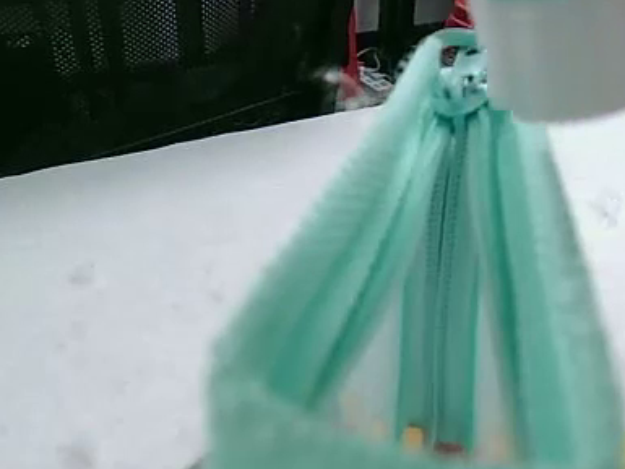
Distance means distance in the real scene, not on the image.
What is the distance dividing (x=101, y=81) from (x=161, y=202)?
212mm

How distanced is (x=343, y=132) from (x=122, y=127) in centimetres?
22.8

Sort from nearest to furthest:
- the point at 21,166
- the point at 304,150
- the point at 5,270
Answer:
the point at 5,270 < the point at 304,150 < the point at 21,166

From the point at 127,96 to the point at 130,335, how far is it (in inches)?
13.11

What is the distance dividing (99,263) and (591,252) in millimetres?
280

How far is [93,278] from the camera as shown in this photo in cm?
40.3

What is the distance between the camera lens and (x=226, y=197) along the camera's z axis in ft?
1.53

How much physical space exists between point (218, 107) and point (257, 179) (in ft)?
0.79

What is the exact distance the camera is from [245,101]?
0.71 m

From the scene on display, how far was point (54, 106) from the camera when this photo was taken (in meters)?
0.62

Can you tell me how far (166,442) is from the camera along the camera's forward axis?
315 millimetres

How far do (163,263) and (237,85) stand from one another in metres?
0.32

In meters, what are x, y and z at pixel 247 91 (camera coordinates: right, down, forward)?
(-0.061, -0.135, 0.707)

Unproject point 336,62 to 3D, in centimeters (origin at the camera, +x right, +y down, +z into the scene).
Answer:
(2.5, -17.2, 73.8)

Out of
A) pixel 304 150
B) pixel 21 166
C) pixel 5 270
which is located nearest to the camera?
pixel 5 270

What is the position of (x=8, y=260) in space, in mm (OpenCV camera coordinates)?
(-163, 14, 416)

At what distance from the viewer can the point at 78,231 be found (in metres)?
0.44

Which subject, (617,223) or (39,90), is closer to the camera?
(617,223)

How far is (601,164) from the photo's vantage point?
50.0 cm

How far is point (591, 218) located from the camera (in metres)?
0.45

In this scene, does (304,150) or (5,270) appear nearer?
(5,270)

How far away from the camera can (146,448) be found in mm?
312
